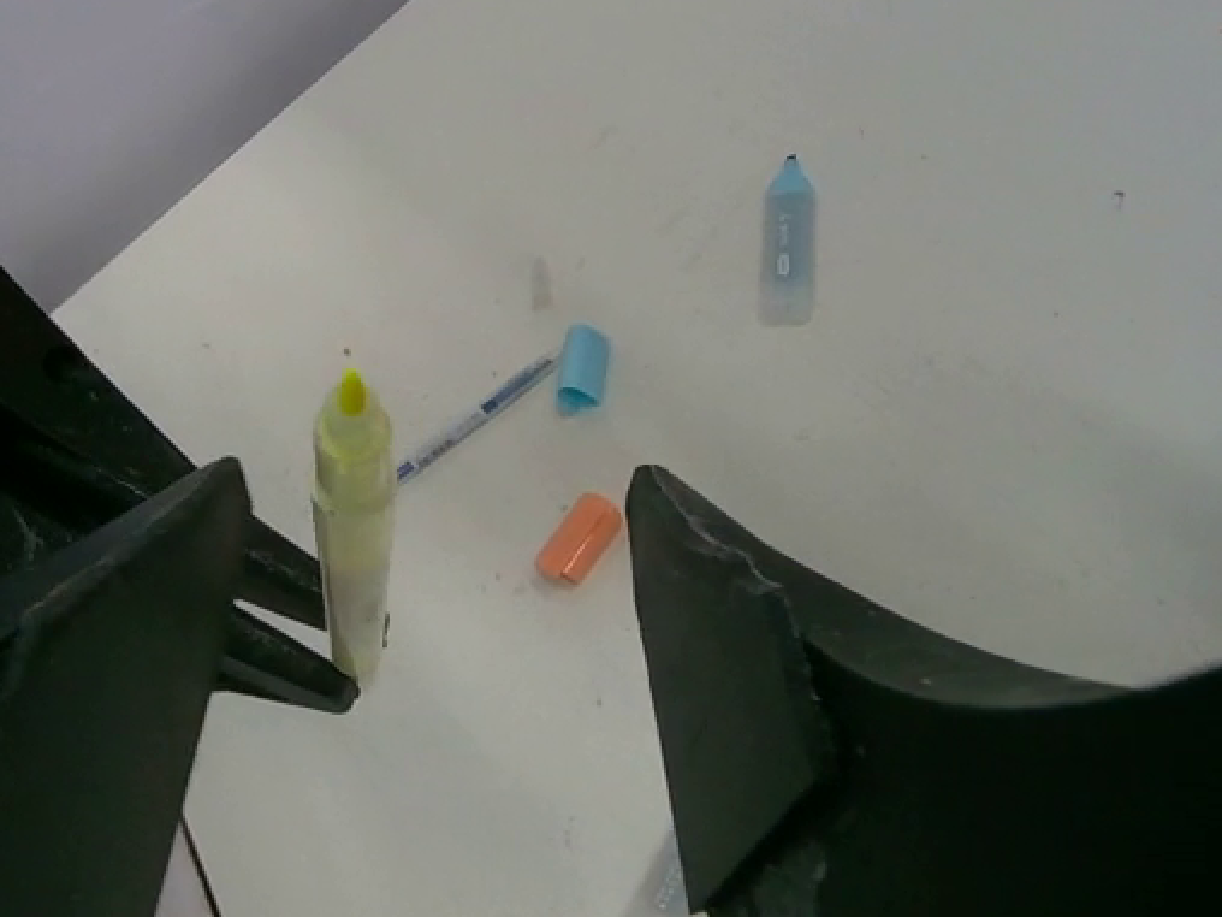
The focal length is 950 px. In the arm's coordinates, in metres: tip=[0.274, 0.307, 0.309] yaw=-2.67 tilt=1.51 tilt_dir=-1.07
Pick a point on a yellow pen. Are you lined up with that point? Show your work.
Yellow pen: at (362, 639)
Where the gripper would land if lowered vertically: (761, 816)
Gap right in the image ≈ -0.030 m
Gap up in the image ≈ -0.010 m, after correcting for the viewing angle (in raw pixels, the point is above the landing spot)
Image right, in the arm's axes = (cos(yaw), sin(yaw)) = (cos(-2.67), sin(-2.67)) = (-0.891, -0.454)
Image up, in the arm's axes = (-sin(yaw), cos(yaw)) = (0.454, -0.891)
Move = gap right × image right + gap up × image up = -0.030 × (-0.891, -0.454) + (-0.010) × (0.454, -0.891) = (0.022, 0.023) m
Target = tip + move = (0.274, 0.307) + (0.022, 0.023) = (0.296, 0.330) m
Distance to move = √(0.022² + 0.023²) = 0.032 m
Lined up (within 0.02 m)? 0.032 ≥ 0.02, so no
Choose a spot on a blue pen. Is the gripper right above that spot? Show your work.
Blue pen: at (532, 374)
Where the gripper would land if lowered vertically: (761, 816)
Gap right in the image ≈ -0.083 m
Gap up in the image ≈ 0.225 m
Image right, in the arm's axes = (cos(yaw), sin(yaw)) = (cos(-2.67), sin(-2.67)) = (-0.891, -0.454)
Image up, in the arm's axes = (-sin(yaw), cos(yaw)) = (0.454, -0.891)
Move = gap right × image right + gap up × image up = -0.083 × (-0.891, -0.454) + 0.225 × (0.454, -0.891) = (0.176, -0.163) m
Target = tip + move = (0.274, 0.307) + (0.176, -0.163) = (0.450, 0.144) m
Distance to move = √(0.176² + (-0.163)²) = 0.240 m
Lined up (within 0.02 m)? 0.240 ≥ 0.02, so no
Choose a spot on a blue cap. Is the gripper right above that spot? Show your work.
Blue cap: at (585, 355)
Where the gripper would land if lowered vertically: (761, 816)
Gap right in the image ≈ -0.048 m
Gap up in the image ≈ 0.219 m
Image right, in the arm's axes = (cos(yaw), sin(yaw)) = (cos(-2.67), sin(-2.67)) = (-0.891, -0.454)
Image up, in the arm's axes = (-sin(yaw), cos(yaw)) = (0.454, -0.891)
Move = gap right × image right + gap up × image up = -0.048 × (-0.891, -0.454) + 0.219 × (0.454, -0.891) = (0.142, -0.173) m
Target = tip + move = (0.274, 0.307) + (0.142, -0.173) = (0.416, 0.134) m
Distance to move = √(0.142² + (-0.173)²) = 0.224 m
Lined up (within 0.02 m)? 0.224 ≥ 0.02, so no
